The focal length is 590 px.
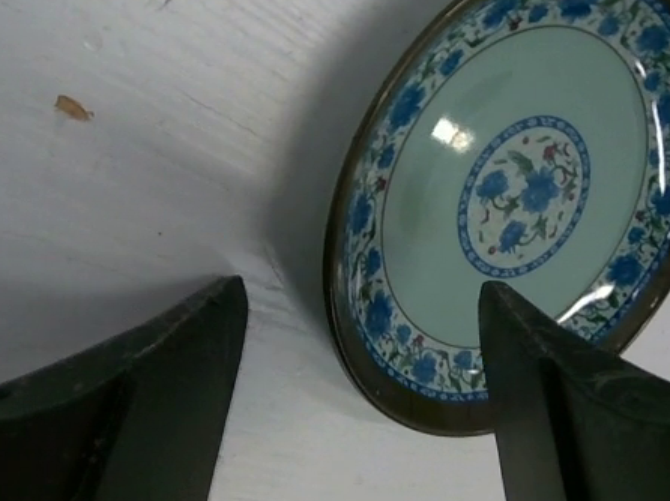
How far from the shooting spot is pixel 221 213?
143 mm

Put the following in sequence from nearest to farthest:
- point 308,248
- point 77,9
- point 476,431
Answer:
point 77,9 → point 308,248 → point 476,431

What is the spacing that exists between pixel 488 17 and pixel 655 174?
9.9cm

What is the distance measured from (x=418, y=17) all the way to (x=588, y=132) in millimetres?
73

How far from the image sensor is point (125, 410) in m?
0.09

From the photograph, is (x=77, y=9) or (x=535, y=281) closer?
(x=77, y=9)

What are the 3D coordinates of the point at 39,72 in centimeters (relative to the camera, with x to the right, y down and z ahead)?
(-5.6, -3.4, 11.6)

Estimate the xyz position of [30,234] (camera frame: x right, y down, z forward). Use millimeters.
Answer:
(-63, -3, 127)

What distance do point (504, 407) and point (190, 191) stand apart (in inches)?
3.28

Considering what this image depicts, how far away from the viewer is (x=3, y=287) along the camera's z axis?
129 millimetres

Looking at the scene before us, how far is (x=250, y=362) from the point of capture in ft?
0.54

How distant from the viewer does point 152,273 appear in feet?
0.47

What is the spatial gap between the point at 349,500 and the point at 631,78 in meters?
0.17

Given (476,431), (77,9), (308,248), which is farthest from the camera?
(476,431)

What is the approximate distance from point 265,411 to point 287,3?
11.0 centimetres

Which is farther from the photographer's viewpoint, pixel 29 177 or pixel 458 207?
pixel 458 207

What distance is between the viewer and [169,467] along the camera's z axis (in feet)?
0.34

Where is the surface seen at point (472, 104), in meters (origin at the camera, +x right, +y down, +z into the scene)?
(0.038, -0.040, 0.157)

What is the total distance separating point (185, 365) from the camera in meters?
0.11

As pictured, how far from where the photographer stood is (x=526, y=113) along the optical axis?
0.547 ft

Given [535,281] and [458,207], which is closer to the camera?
[458,207]

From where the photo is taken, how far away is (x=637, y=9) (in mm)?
160

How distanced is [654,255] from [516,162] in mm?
79
